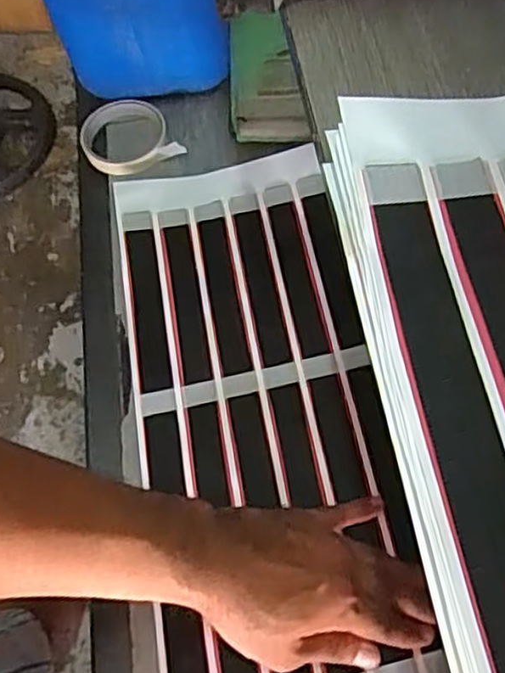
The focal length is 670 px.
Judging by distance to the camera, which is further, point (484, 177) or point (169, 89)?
point (169, 89)

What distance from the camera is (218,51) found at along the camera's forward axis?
67.4 centimetres

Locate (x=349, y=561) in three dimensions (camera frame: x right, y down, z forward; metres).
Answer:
(0.066, 0.144, 0.471)

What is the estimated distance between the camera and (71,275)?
5.312 feet

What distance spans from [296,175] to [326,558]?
0.362 metres

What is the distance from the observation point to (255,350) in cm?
60.7

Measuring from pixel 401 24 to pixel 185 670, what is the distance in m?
0.622

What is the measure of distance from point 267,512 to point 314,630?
3.06 inches

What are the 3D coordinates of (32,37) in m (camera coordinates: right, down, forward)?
(-0.623, -0.850, 1.891)

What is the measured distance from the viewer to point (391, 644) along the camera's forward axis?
49.4 centimetres

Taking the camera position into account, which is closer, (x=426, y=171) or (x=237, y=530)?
(x=426, y=171)

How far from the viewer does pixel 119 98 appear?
0.720 meters

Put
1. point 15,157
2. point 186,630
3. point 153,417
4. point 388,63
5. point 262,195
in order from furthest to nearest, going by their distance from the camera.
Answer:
point 15,157
point 186,630
point 262,195
point 153,417
point 388,63

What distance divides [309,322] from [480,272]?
7.56 inches

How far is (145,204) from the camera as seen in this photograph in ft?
2.211

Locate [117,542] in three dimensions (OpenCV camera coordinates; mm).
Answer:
(-69, 105, 394)

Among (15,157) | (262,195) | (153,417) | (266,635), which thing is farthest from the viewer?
(15,157)

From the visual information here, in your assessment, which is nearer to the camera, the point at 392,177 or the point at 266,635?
the point at 392,177

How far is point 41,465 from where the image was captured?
0.390 m

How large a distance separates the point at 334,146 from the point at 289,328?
1.048 ft

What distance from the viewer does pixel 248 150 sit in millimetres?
688

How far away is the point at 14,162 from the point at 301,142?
4.031 feet

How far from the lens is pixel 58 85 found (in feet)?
6.009
